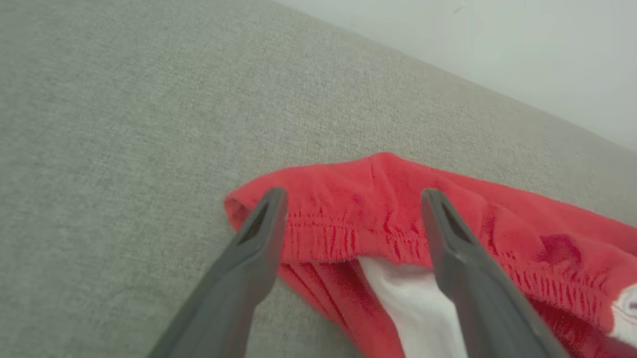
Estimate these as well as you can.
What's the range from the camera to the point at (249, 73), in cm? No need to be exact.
about 22 cm

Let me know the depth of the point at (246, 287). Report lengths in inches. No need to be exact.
about 3 in

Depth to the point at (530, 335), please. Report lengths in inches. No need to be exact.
about 2 in

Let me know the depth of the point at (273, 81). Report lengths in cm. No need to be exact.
about 22 cm

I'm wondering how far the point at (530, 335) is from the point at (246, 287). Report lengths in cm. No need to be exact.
about 6 cm

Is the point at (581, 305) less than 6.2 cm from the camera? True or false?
false

